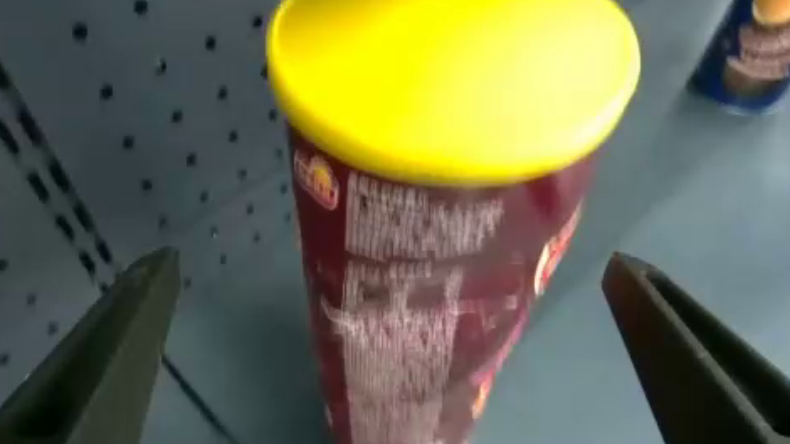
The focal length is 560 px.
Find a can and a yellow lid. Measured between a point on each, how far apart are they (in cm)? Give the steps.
Can: pixel (782, 12), depth ≈ 35.5 cm
Yellow lid: pixel (458, 83), depth ≈ 10.0 cm
Difference in the image plane ≈ 29.3 cm
Depth difference = 35.5 - 10.0 = 25.5 cm
Total distance = √(difference in the image plane² + depth difference²) = √(29.3² + 25.5²) = 38.8 cm
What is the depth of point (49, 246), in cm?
26.2
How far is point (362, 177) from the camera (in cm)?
10.2
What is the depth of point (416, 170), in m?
0.095
